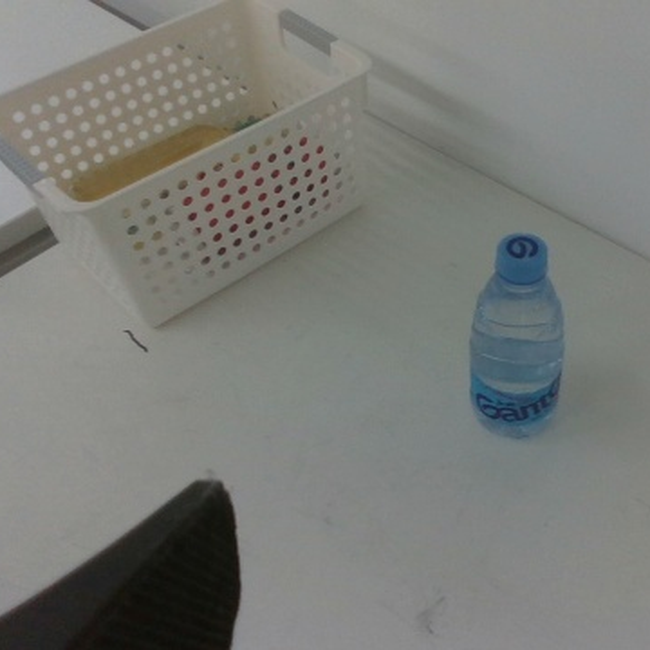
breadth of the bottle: 59 mm
